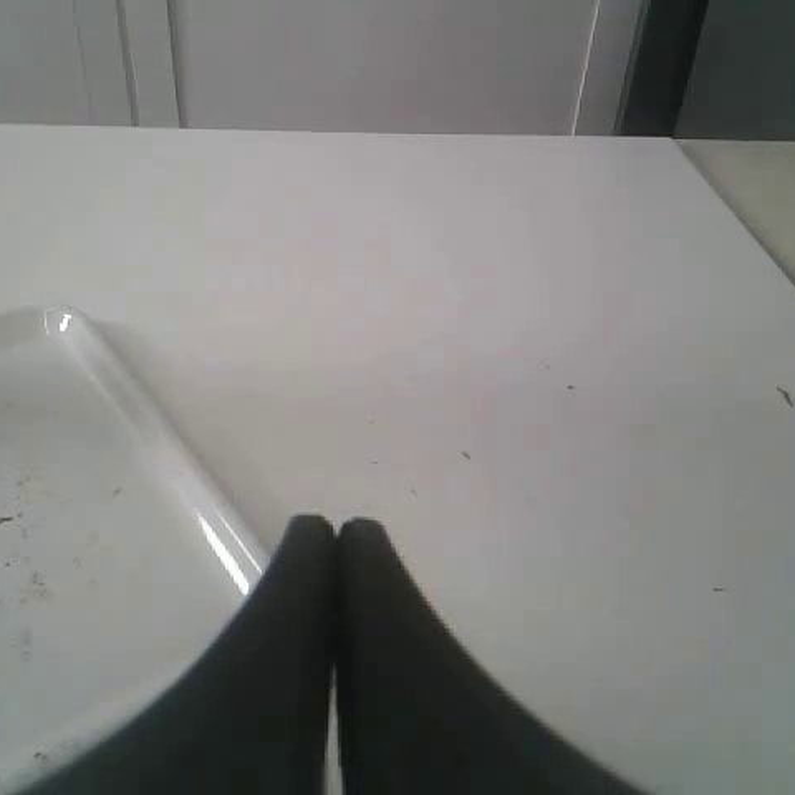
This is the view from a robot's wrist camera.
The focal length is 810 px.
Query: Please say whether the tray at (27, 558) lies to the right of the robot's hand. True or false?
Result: False.
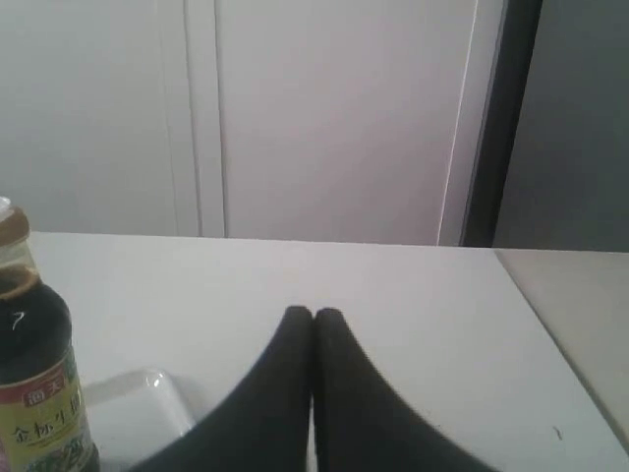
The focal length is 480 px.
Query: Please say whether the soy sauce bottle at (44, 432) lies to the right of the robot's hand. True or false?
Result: False.
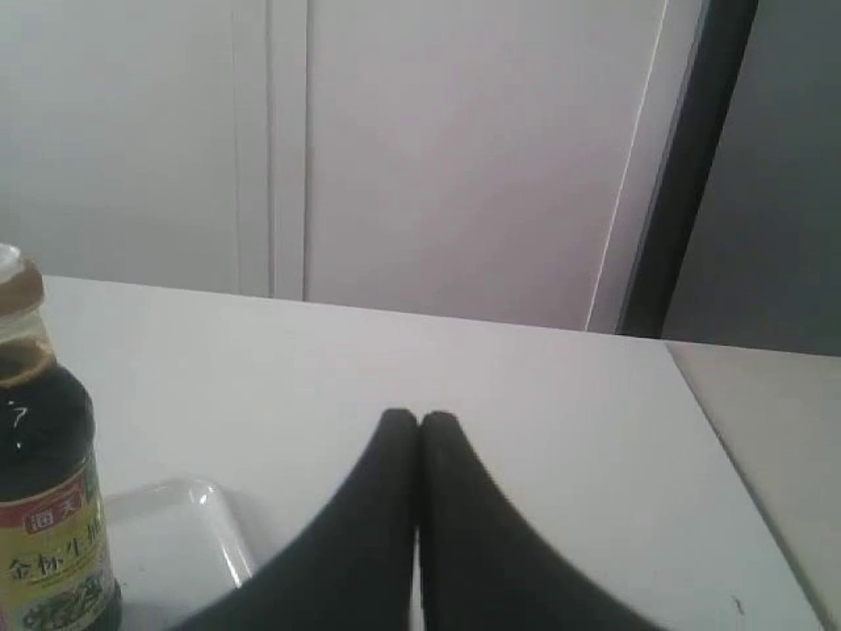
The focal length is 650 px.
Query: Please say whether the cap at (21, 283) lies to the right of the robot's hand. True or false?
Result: False.
